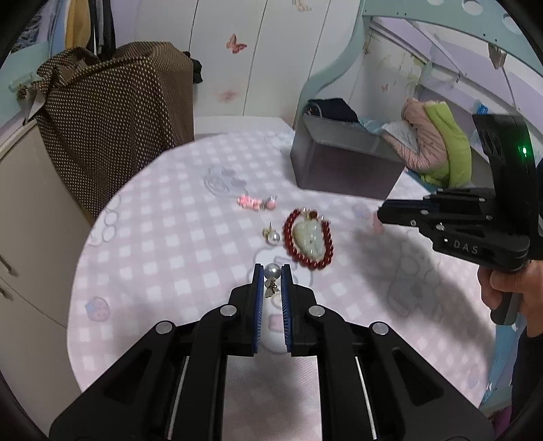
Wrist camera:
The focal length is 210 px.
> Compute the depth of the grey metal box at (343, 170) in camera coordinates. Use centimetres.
23.9 cm.
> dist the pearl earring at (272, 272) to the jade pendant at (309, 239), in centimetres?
7.4 cm.
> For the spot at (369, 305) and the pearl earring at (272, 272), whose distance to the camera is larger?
The spot at (369, 305).
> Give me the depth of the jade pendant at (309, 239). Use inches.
7.7 in.
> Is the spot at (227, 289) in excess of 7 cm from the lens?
Yes.
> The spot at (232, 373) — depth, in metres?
0.109 m.
